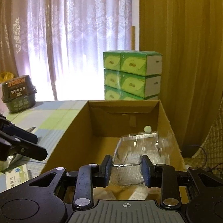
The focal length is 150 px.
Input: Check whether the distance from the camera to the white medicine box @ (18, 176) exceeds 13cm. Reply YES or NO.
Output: YES.
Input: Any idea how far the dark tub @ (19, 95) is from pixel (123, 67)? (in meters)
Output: 0.551m.
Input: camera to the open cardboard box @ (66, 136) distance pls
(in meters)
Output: 0.302m.
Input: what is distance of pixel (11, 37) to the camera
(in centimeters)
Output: 144.1cm.
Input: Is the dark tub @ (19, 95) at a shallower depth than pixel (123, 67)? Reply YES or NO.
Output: NO.
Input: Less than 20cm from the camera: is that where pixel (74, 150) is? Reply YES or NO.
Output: NO.
